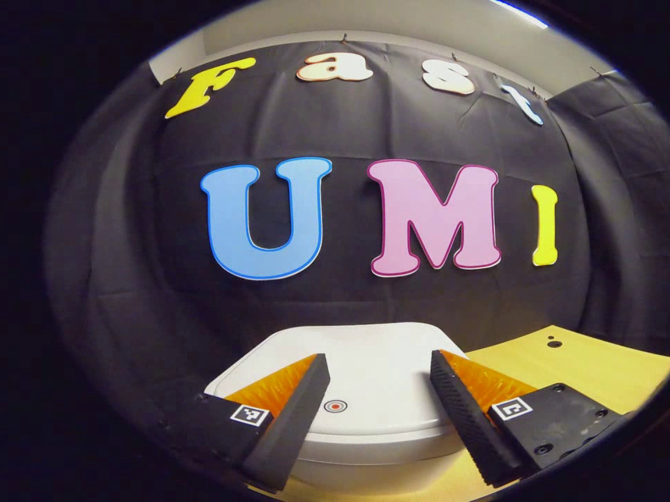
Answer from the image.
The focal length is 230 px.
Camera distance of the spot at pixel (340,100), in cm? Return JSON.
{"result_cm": 47.7}
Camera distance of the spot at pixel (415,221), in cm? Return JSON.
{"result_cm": 49.8}
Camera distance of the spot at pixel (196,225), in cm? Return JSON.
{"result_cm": 50.8}
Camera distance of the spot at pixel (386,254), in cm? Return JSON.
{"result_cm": 51.0}
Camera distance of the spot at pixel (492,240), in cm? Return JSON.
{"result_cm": 49.0}
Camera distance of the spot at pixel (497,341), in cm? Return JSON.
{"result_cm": 53.4}
